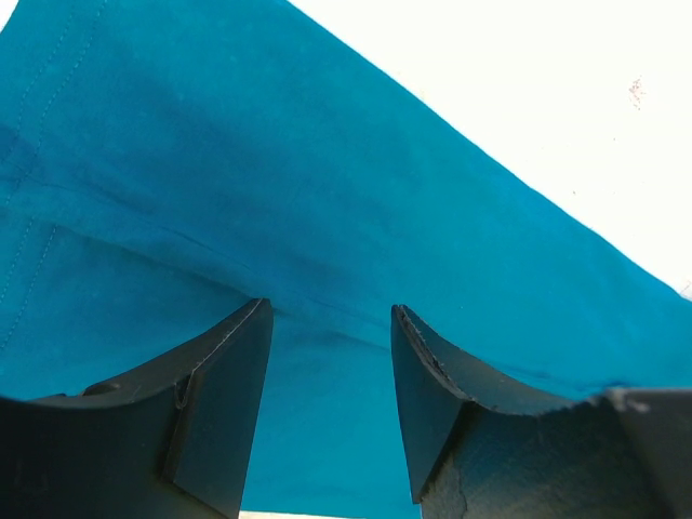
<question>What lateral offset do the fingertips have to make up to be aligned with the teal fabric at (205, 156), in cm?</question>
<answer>4.7 cm to the left</answer>
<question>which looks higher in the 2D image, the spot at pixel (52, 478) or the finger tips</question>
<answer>the finger tips</answer>
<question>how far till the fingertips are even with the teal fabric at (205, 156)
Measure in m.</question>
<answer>0.048 m</answer>
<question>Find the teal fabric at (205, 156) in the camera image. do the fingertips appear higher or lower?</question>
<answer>lower</answer>
